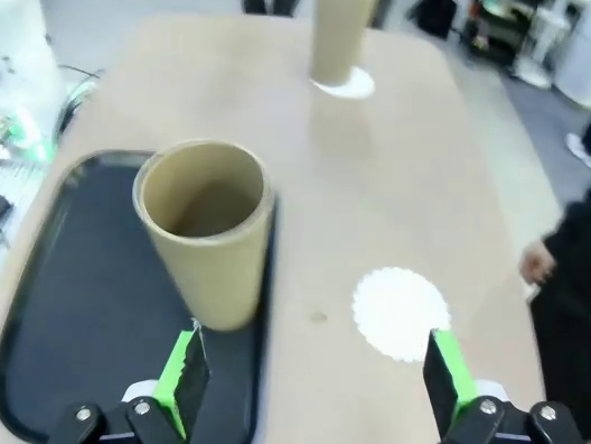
Q: Estimate the distance between the camera and point (313, 72).
(A) 22.8 cm
(B) 36.7 cm
(C) 59.3 cm
A: C
Q: Determine whether point (74, 11) is positioned at a distance of less than 500 cm from the camera.
(A) No
(B) Yes
A: B
Q: Say which is more distant from the camera: point (365, 76) or point (143, 247).
(A) point (365, 76)
(B) point (143, 247)
A: A
Q: depth from camera for point (76, 126)
(A) 50.5 cm
(B) 25.8 cm
A: A
